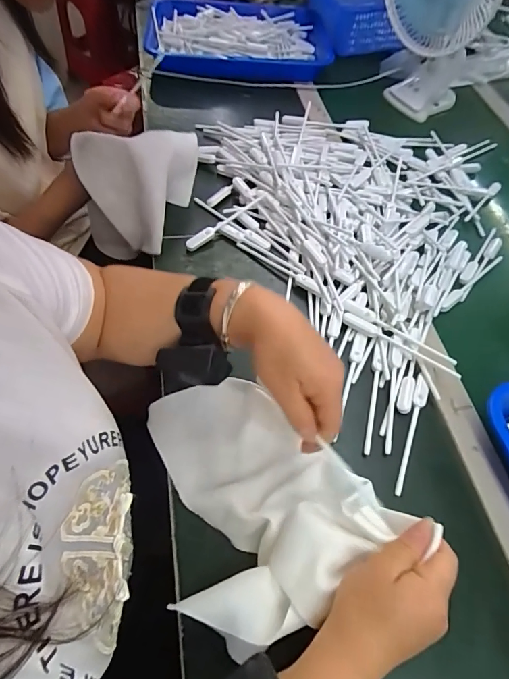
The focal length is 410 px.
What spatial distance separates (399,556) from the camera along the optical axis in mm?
302

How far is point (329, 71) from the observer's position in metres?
0.837

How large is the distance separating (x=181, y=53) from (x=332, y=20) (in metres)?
0.351

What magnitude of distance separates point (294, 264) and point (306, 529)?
328mm

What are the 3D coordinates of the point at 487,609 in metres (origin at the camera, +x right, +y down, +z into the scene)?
(0.198, 0.230, 0.350)

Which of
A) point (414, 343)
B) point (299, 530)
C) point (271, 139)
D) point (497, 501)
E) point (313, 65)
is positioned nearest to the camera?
point (299, 530)

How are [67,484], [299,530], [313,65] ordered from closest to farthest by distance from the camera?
1. [67,484]
2. [299,530]
3. [313,65]

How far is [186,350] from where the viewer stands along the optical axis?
0.359m

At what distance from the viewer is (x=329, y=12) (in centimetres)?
90.6

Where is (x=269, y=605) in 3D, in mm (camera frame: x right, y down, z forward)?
(12, 203, 313)

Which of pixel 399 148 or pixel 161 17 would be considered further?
pixel 161 17

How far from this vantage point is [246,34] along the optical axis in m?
0.859

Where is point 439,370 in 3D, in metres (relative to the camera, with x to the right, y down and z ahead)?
(0.213, 0.035, 0.472)

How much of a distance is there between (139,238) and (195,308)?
257 mm

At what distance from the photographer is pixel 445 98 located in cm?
83.3

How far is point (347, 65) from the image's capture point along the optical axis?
2.881 ft

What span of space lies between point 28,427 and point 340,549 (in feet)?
0.786

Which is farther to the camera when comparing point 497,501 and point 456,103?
point 456,103

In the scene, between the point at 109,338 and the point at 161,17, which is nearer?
the point at 109,338

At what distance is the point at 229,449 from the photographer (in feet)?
1.327

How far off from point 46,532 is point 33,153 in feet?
1.737

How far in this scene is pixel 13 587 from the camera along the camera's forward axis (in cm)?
24.2

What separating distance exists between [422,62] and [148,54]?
536 mm
